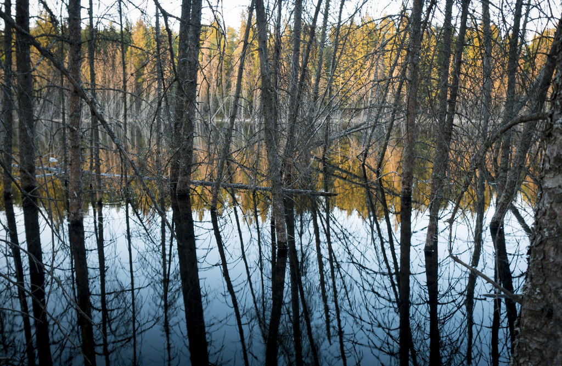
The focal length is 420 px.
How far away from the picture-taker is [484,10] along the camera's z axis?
8.08 metres

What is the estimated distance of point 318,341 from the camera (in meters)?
4.10

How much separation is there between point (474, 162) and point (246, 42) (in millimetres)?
4131

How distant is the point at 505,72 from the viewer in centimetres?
366

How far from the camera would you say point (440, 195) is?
549cm

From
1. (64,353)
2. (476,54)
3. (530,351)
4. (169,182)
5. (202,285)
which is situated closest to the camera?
(530,351)

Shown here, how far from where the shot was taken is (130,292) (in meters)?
5.15

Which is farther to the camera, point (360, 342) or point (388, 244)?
point (388, 244)

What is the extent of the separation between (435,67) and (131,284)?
4.70 meters

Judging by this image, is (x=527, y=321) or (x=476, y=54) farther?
(x=476, y=54)

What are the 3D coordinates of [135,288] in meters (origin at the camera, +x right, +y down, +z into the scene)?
(-1.83, 1.32, 5.29)

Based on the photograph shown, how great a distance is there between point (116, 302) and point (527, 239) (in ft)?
20.7

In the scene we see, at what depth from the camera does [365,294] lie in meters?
5.18

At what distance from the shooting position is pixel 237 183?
1033 centimetres

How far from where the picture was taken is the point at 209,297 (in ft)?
16.7

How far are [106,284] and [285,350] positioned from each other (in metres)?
2.66

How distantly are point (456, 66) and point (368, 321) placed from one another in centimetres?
320

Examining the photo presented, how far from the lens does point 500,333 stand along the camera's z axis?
409 centimetres

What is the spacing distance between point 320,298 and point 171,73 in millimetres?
5944

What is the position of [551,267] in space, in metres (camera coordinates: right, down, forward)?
(1.25, 0.39, 1.95)

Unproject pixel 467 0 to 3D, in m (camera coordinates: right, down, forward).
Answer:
(1.99, -1.94, 4.49)

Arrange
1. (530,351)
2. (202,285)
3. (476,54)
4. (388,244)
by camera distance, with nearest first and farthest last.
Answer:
(530,351)
(476,54)
(202,285)
(388,244)

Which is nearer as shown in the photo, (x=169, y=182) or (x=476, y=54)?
(x=476, y=54)
